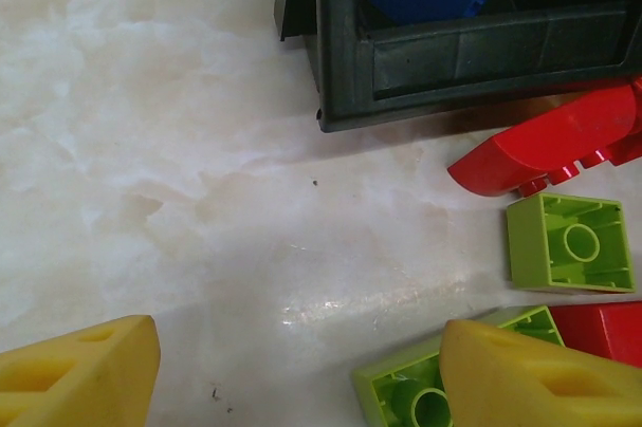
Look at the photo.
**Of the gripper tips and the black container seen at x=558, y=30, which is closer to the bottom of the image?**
The gripper tips

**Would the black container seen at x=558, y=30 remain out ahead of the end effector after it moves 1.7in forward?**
Yep

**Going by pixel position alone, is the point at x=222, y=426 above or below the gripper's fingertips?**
Below

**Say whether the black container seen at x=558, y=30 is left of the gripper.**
Nope

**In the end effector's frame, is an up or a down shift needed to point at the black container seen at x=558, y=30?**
Up

